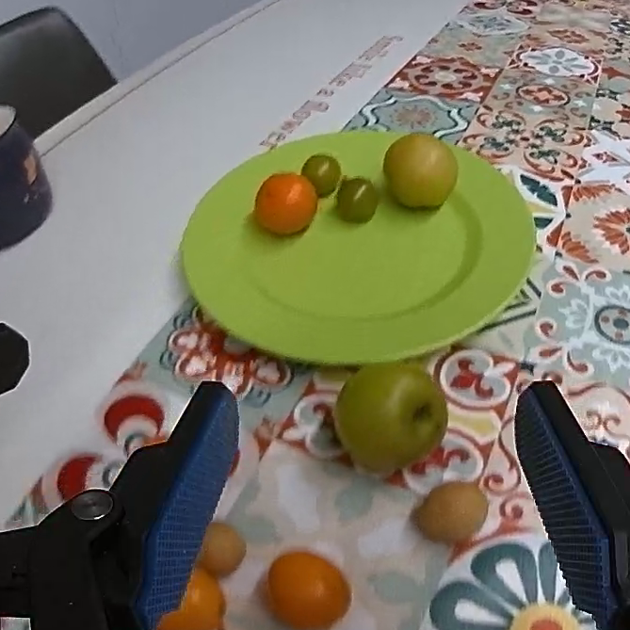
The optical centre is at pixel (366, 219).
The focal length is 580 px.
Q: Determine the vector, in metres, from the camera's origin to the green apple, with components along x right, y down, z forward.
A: [0.005, 0.072, 0.228]
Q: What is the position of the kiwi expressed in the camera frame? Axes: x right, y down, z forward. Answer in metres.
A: [0.030, 0.110, 0.214]
